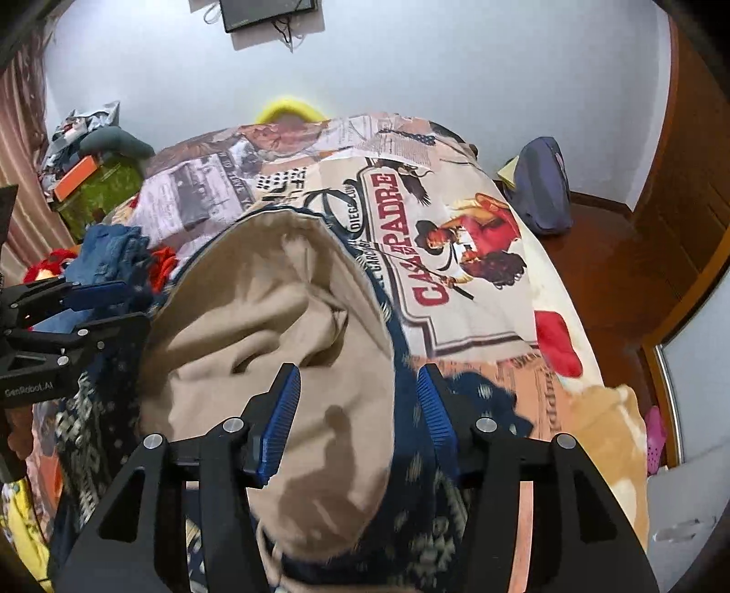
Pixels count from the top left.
From the camera, how far is the spot at (469,452)?
[A] 64 mm
[B] 139 mm
A
The spot at (308,71) — depth?
[A] 605 mm
[B] 899 mm
B
Check which of the spot at (491,138) and the spot at (149,287) is farther from the camera.
[A] the spot at (491,138)
[B] the spot at (149,287)
A
Which one is deeper in the image, the spot at (370,168) or the spot at (226,345)?
[A] the spot at (370,168)
[B] the spot at (226,345)
A
Range to the spot at (409,246)?
[A] 231 mm
[B] 368 mm
B
What is the Euclidean distance between the spot at (491,138) and the spot at (308,71)?
[A] 451 mm
[B] 899 mm
[C] 1270 mm
[D] 637 mm
B
